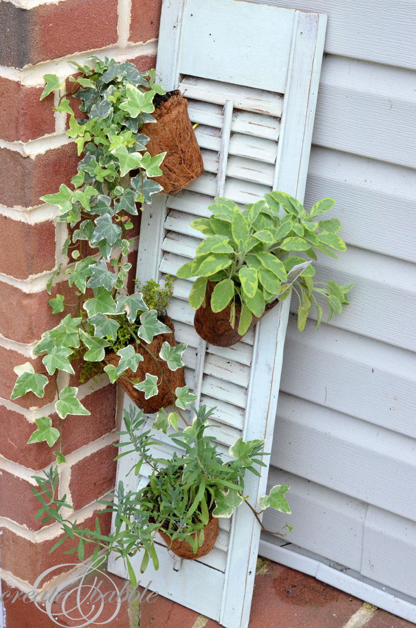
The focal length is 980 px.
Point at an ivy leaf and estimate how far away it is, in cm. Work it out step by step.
Location: (28, 382)
Edges: (14, 385), (47, 378)
Apparent size = √((47 - 14)² + (385 - 378)²) = 34 px
Physical size ≈ 3.5 cm
Depth = focal length · physical size / apparent size = 980 · 3.5 / 34 = 100.9 cm
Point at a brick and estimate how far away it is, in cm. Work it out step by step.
Location: (93, 476)
Edges: (73, 507), (114, 446)
Apparent size = √((114 - 73)² + (507 - 446)²) = 73 px
Physical size ≈ 8.9 cm
Depth = focal length · physical size / apparent size = 980 · 8.9 / 73 = 119.5 cm
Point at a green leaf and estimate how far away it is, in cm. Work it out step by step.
Location: (240, 230)
Edges: (238, 211), (243, 250)
Apparent size = √((243 - 238)² + (250 - 211)²) = 39 px
Physical size ≈ 4.0 cm
Depth = focal length · physical size / apparent size = 980 · 4.0 / 39 = 100.5 cm
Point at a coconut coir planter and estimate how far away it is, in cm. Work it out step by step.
Location: (174, 142)
Edges: (166, 93), (180, 189)
Apparent size = √((180 - 166)² + (189 - 93)²) = 97 px
Physical size ≈ 10.2 cm
Depth = focal length · physical size / apparent size = 980 · 10.2 / 97 = 103.1 cm
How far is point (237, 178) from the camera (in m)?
1.065
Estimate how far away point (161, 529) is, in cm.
109.0
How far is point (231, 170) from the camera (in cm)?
106.2
